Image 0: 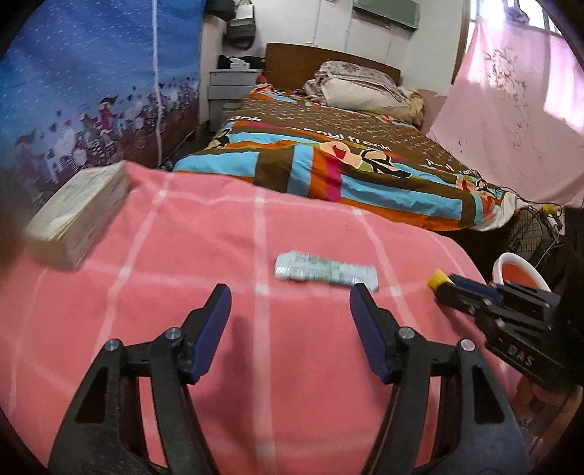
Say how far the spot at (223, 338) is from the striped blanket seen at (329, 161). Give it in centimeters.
45.3 cm
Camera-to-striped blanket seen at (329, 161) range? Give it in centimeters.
It's roughly 48.8 cm from the lens.
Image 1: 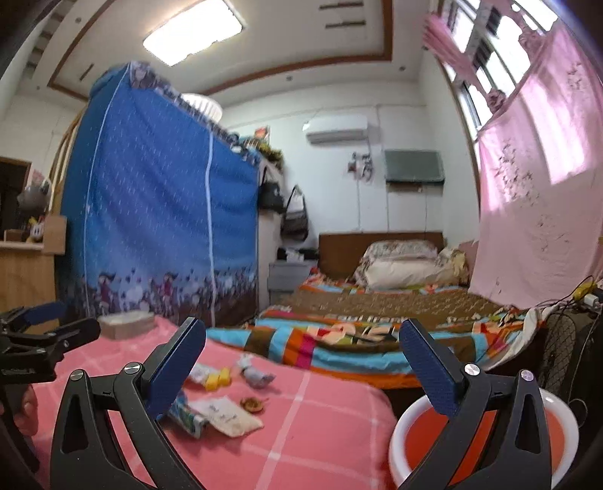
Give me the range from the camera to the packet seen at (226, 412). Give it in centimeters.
Close to 19.6 cm.
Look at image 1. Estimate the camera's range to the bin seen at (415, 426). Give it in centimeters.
21.5 cm or so.
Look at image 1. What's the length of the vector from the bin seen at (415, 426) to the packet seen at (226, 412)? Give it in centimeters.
Estimated: 24.2 cm.
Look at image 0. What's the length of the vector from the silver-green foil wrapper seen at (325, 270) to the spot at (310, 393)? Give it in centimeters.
I'd say 8.7 cm.
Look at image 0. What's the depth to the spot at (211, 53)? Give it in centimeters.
Around 141.1 cm.
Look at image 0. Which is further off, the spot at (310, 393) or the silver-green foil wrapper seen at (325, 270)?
The silver-green foil wrapper seen at (325, 270) is more distant.
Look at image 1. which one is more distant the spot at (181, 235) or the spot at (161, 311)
It's the spot at (181, 235).
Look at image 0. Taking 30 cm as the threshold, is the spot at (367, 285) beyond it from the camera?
nope
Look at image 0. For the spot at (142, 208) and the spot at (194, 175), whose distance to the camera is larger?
Probably the spot at (194, 175).
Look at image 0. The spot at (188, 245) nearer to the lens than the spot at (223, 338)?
nope
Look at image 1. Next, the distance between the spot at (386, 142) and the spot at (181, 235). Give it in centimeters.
approx 255.6 cm
